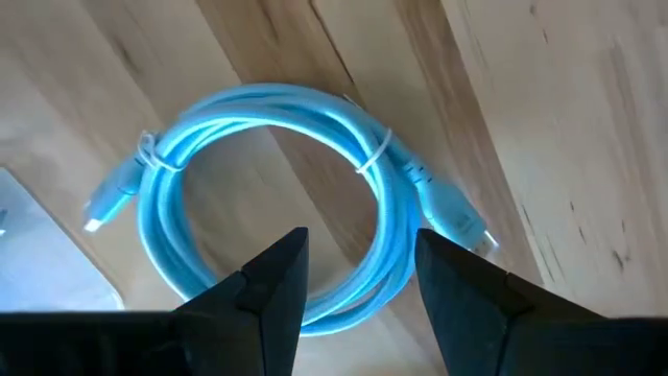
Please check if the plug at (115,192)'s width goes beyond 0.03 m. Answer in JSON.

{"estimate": false}

